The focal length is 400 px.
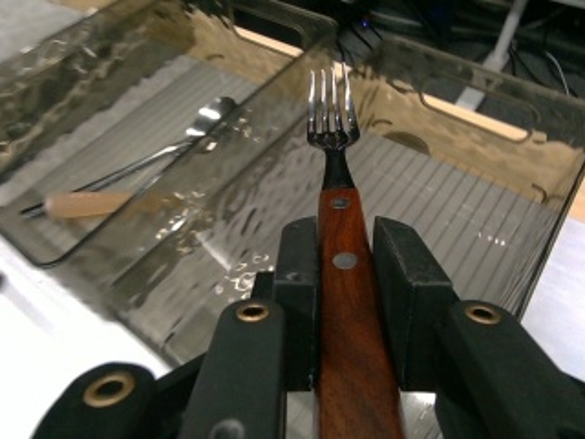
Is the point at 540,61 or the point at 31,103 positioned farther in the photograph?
the point at 540,61

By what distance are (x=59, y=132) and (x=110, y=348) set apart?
0.214 meters

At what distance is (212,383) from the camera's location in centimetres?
5.4

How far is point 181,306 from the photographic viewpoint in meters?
0.257

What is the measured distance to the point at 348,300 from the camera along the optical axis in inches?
3.33

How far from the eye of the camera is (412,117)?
32.2cm

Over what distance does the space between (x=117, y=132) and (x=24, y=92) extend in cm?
7.2

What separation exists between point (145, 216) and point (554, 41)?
184.3cm

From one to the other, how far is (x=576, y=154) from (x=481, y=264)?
0.099 m

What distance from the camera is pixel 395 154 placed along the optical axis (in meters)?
0.322

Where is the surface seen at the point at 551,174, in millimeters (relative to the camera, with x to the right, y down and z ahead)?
(187, -32, 280)

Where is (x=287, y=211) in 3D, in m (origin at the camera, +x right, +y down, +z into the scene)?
(-0.003, -0.006, 0.291)

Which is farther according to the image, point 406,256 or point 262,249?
point 262,249

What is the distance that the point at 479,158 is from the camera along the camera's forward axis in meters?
0.302

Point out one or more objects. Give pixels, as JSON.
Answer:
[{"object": "fork", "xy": [335, 117]}]

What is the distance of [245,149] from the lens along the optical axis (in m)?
0.276

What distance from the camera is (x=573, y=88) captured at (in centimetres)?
136.5

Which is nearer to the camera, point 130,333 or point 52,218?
point 130,333
